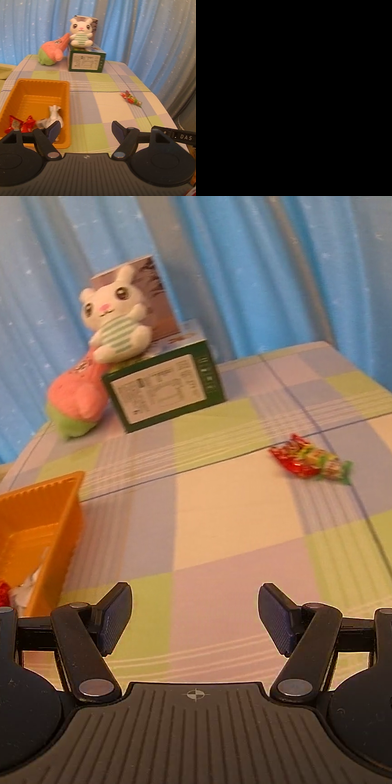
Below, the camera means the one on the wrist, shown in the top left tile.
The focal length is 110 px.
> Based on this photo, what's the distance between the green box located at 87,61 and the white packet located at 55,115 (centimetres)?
38.0
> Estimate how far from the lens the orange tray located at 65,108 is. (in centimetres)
32.6
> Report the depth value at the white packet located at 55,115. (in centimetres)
33.3
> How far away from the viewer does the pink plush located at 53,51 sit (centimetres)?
55.9
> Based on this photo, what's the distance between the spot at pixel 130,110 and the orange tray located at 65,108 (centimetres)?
29.1
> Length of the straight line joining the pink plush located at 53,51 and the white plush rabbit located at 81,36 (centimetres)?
17.8
